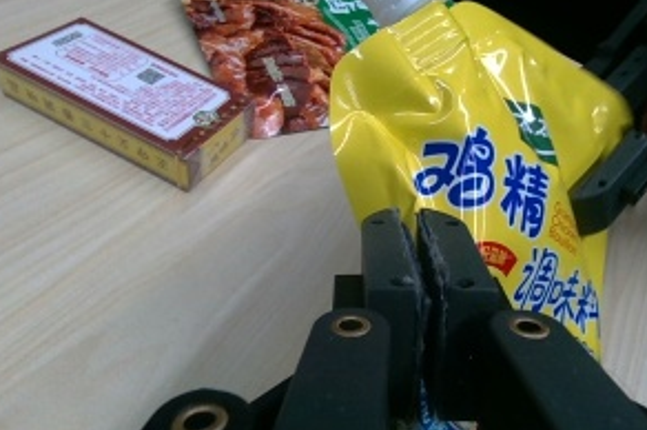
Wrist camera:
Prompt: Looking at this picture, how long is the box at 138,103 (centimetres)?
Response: 12.3

